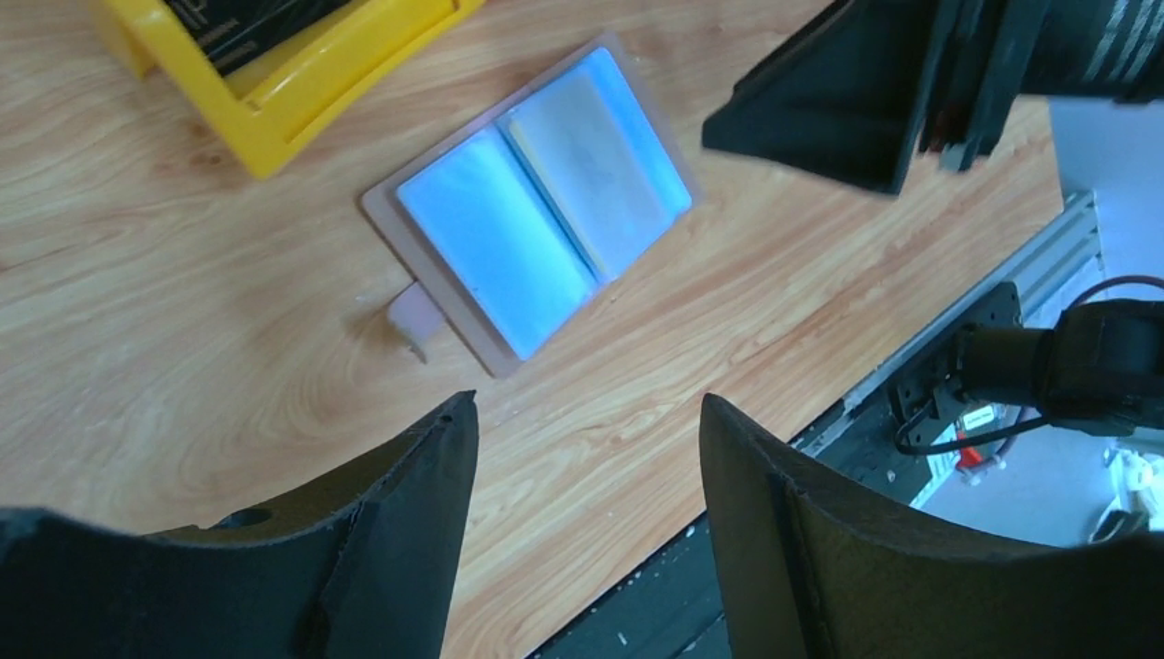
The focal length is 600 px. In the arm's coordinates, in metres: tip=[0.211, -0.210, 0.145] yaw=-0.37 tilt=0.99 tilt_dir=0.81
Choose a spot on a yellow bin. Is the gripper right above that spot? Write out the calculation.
Yellow bin: at (268, 106)
Spot straight below the gripper: (431, 370)
Gap right in the image ≈ -0.069 m
Gap up in the image ≈ 0.090 m
Image right, in the arm's axes = (cos(yaw), sin(yaw)) = (cos(-0.37), sin(-0.37)) = (0.932, -0.362)
Image up, in the arm's axes = (-sin(yaw), cos(yaw)) = (0.362, 0.932)
Move = gap right × image right + gap up × image up = -0.069 × (0.932, -0.362) + 0.090 × (0.362, 0.932) = (-0.032, 0.109) m
Target = tip + move = (0.211, -0.210) + (-0.032, 0.109) = (0.179, -0.101) m
Length of the move = √((-0.032)² + 0.109²) = 0.114 m
Lined up (within 0.02 m)? 0.114 ≥ 0.02, so no
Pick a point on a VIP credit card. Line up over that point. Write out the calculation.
VIP credit card: at (255, 30)
Spot straight below the gripper: (431, 370)
Gap right in the image ≈ -0.073 m
Gap up in the image ≈ 0.129 m
Image right, in the arm's axes = (cos(yaw), sin(yaw)) = (cos(-0.37), sin(-0.37)) = (0.932, -0.362)
Image up, in the arm's axes = (-sin(yaw), cos(yaw)) = (0.362, 0.932)
Move = gap right × image right + gap up × image up = -0.073 × (0.932, -0.362) + 0.129 × (0.362, 0.932) = (-0.021, 0.147) m
Target = tip + move = (0.211, -0.210) + (-0.021, 0.147) = (0.190, -0.063) m
Length of the move = √((-0.021)² + 0.147²) = 0.148 m
Lined up to begin with (within 0.02 m)? 0.148 ≥ 0.02, so no
